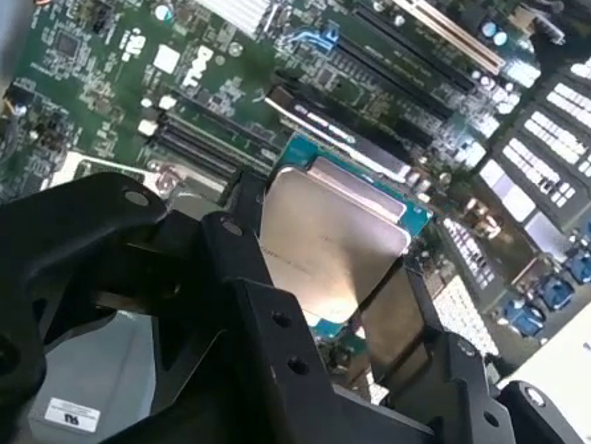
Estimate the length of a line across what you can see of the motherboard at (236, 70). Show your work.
Actual size ≈ 32.1 cm
Opposite edges: (18, 72), (536, 69)
Size in pixels = √((536 - 18)² + (72 - 69)²) = 518 px
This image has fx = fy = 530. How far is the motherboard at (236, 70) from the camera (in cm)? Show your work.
Depth = focal length × actual size / size in pixels = 530 × 32.1 / 518 = 32.8 cm
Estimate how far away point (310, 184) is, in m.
0.14
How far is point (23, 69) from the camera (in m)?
0.32
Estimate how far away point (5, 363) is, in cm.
6.4
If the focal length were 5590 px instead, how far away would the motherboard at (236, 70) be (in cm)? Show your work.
Depth = focal length × actual size / size in pixels = 5590 × 32.1 / 518 = 346.4 cm
